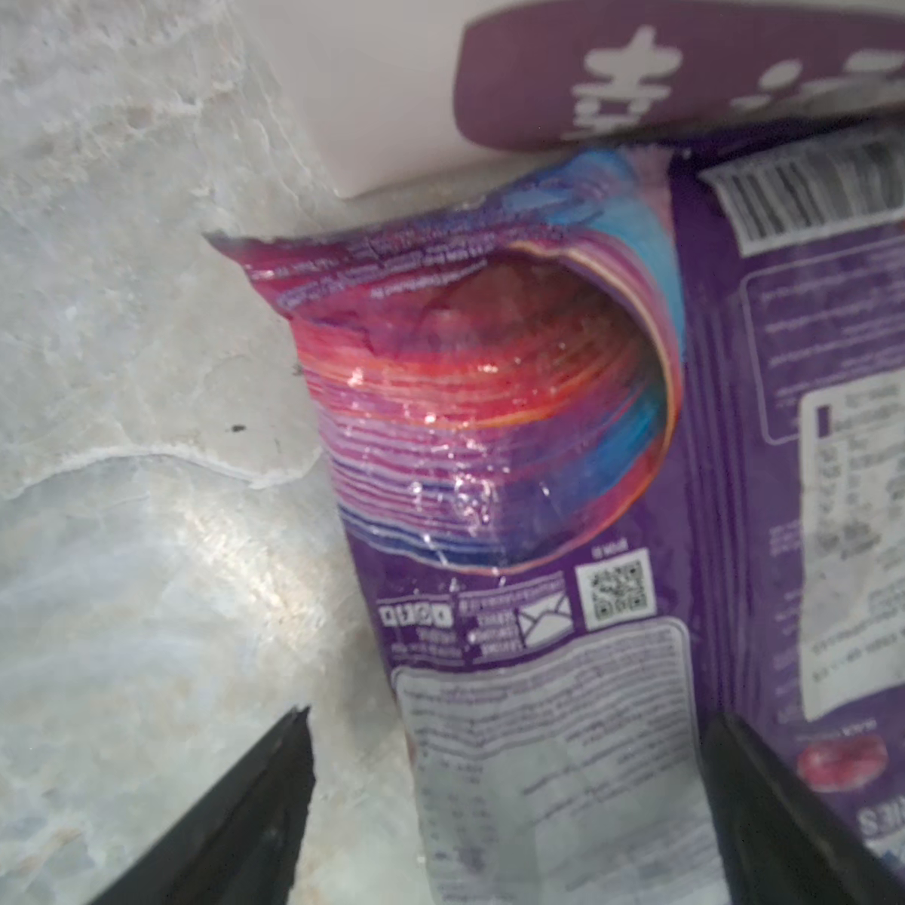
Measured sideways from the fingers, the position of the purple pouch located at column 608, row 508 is 0.014 m right.
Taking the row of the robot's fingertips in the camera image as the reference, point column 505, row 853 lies below it.
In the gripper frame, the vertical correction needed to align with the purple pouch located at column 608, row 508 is 0.043 m up.
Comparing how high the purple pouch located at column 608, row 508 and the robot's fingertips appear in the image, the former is higher.
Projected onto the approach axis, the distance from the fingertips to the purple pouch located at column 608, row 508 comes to 0.008 m.
